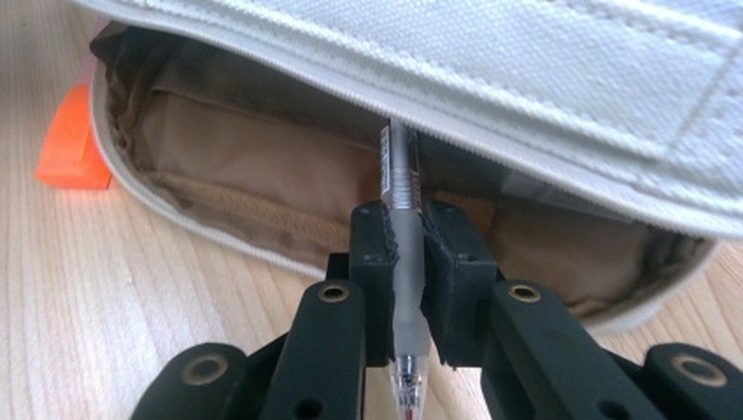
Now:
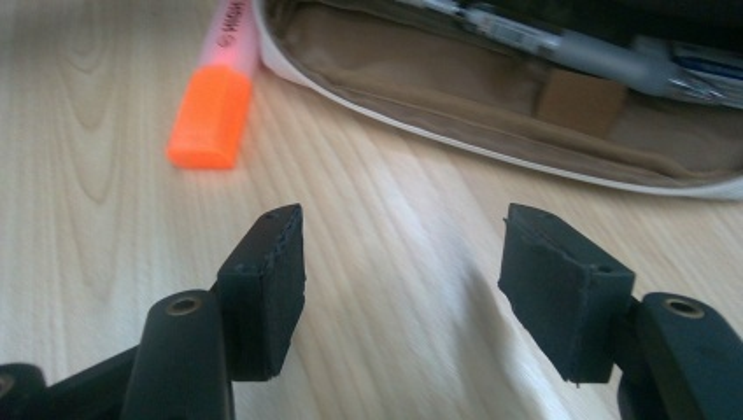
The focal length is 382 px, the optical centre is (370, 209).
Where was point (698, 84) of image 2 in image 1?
moved
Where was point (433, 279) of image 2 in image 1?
[280, 276]
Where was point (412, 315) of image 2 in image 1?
[259, 312]
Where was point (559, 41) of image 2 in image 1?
moved
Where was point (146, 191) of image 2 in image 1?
[16, 213]
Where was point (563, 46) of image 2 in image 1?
moved
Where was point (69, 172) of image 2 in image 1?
out of view
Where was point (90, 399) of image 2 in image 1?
on the gripper
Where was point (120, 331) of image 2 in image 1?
out of view
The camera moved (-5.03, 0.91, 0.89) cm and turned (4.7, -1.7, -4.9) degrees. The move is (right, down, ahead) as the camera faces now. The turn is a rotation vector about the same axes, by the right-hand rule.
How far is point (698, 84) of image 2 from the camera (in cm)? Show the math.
In image 1: it moved, so can't triangulate
Depth by eye ≈ 13.0 cm
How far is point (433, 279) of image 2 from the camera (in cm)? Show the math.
In image 1: (280, 276)
Lens distortion: small
Corrected for the turn = (280, 276) rotated by (-4.7, 1.7, 4.9) degrees = (284, 301)
Shift in x = 284 − 433 = -149 px
Pixels from centre = 284 − 370 = -86 px
Depth = (focal length × move right − pixels from centre × move ahead) / shift = (382 × (-5.03) − (-86) × 0.89) / (-149) = (-1921.46 − (-76.54)) / (-149) = -1844.92 / (-149) = 12.4 cm
